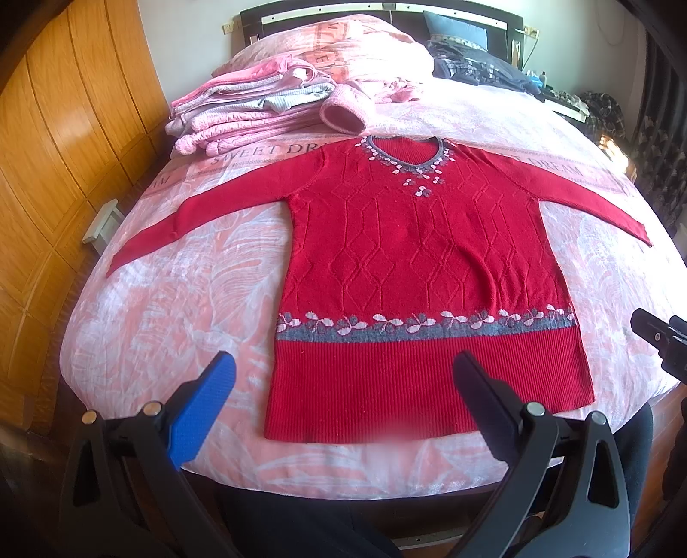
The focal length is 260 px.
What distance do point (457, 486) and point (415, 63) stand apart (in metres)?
1.248

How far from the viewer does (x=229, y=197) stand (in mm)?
448

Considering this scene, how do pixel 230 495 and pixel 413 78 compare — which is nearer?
pixel 230 495

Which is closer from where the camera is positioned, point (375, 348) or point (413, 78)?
point (375, 348)

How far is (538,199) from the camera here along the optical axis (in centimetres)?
39.0

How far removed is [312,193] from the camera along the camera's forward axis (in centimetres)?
42.7

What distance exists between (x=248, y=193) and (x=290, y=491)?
46.3 cm

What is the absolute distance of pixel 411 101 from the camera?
27.77 inches

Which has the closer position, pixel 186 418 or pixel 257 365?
pixel 186 418

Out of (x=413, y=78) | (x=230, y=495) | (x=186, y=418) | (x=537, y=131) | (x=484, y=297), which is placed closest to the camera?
(x=186, y=418)

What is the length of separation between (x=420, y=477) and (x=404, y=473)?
0.055ft

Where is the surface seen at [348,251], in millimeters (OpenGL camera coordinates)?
(5, 41, -347)

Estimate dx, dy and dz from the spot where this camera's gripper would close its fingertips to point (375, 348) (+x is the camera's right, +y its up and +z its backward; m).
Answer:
(0.033, -0.035, -0.142)

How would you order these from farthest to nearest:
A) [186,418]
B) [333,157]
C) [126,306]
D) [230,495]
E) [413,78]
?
[413,78], [333,157], [126,306], [230,495], [186,418]

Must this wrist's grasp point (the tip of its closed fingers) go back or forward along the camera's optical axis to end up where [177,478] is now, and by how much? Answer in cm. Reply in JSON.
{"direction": "back", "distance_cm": 9.0}

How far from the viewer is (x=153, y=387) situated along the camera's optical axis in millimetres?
256

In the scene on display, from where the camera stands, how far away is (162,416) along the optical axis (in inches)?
2.40

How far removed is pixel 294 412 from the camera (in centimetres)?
23.7

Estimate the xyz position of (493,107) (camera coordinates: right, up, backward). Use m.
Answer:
(0.554, 0.655, -0.709)

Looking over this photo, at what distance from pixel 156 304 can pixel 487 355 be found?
17.82 inches

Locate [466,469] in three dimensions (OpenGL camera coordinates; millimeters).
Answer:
(118, -180, -187)

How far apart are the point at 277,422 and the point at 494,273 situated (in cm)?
31.4

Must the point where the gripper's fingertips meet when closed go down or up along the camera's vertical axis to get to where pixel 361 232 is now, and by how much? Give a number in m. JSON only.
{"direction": "up", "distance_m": 0.105}

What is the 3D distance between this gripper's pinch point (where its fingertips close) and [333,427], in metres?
0.143

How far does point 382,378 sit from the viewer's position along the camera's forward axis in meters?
0.253

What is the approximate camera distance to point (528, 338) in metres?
0.255

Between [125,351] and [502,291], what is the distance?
54.0 cm
